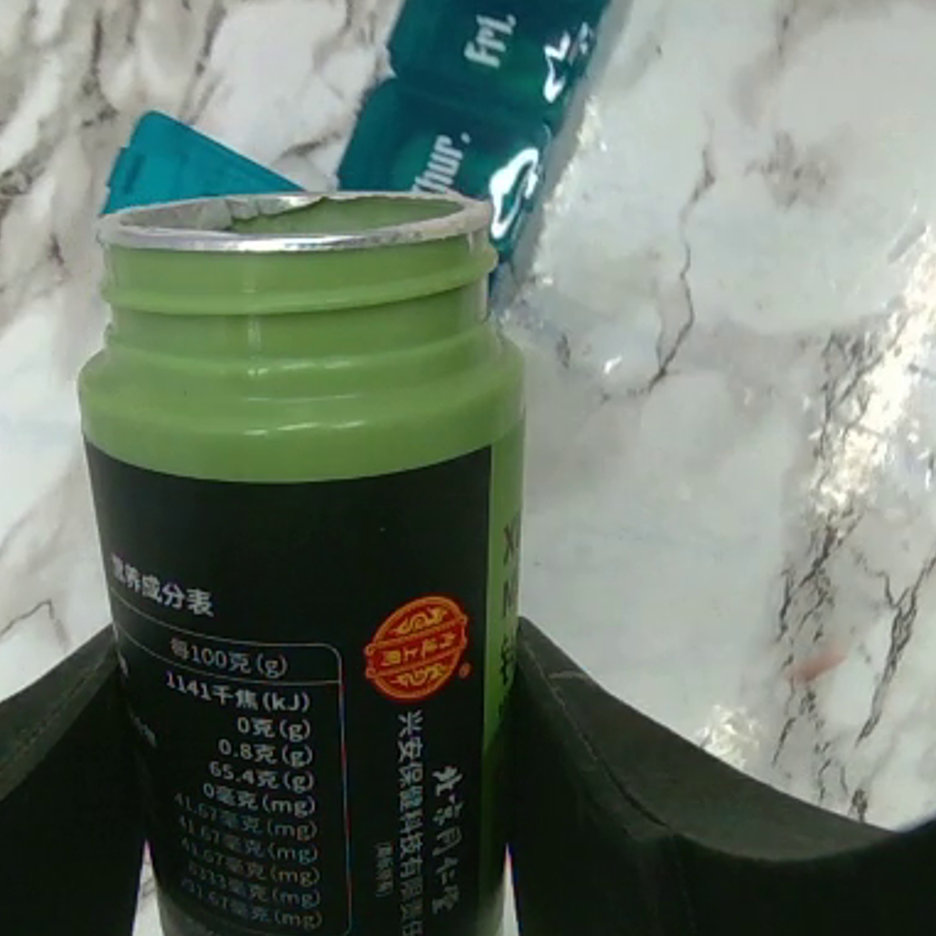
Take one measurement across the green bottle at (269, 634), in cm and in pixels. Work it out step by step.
Real size ≈ 4.4 cm
Edge pixels: (122, 643), (514, 620)
Apparent size = √((514 − 122)² + (643 − 620)²) = 393 px
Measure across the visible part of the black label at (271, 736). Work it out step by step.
Real size ≈ 3.9 cm
Edge pixels: (139, 736), (483, 738)
Apparent size = √((483 − 139)² + (738 − 736)²) = 344 px
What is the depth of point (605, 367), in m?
0.211
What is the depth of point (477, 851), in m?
0.116
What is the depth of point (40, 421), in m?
0.227
